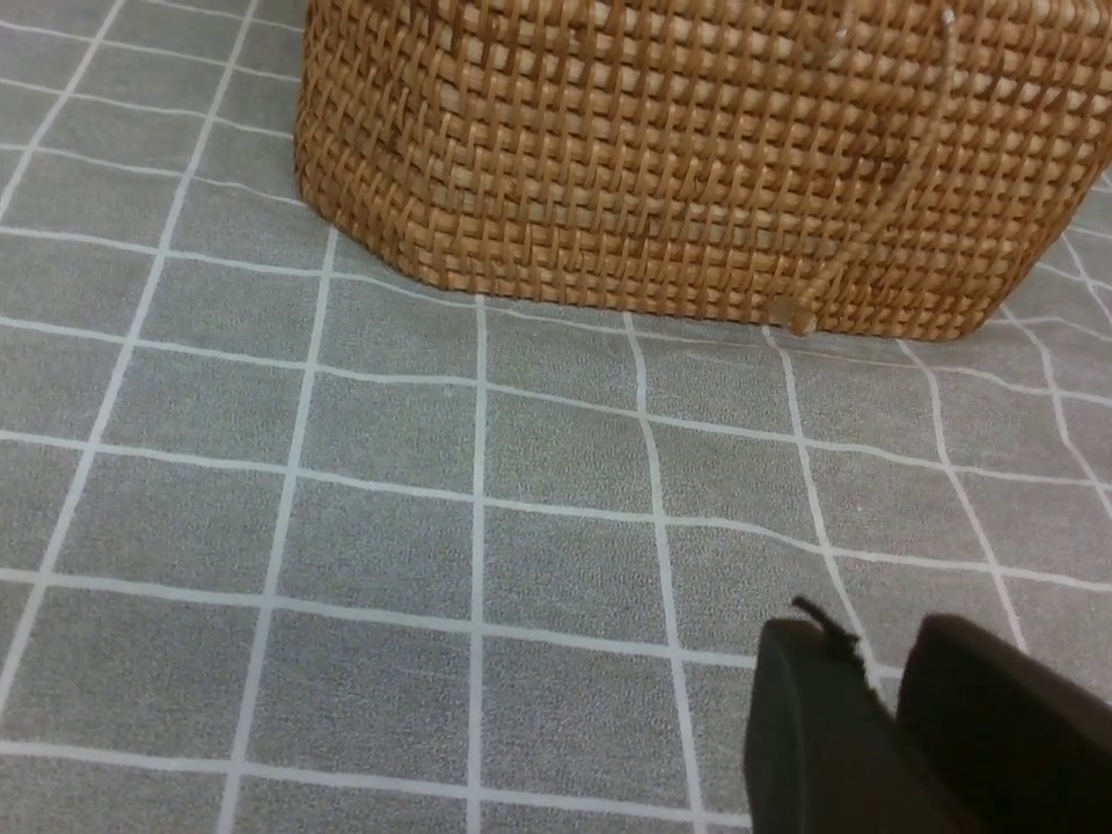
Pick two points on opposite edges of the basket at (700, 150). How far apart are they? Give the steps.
Real span ≈ 25.1 cm
Opposite edges: (294, 170), (1104, 170)
Span in pixels = 1104 − 294 = 810 px
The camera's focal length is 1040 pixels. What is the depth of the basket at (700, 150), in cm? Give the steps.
Depth = focal length × real span / span in pixels = 1040 × 25.1 / 810 = 32.2 cm
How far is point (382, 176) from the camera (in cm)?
31.5
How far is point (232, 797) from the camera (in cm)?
20.9
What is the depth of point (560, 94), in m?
0.287
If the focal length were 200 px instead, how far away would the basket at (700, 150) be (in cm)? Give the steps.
Depth = focal length × real span / span in pixels = 200 × 25.1 / 810 = 6.2 cm
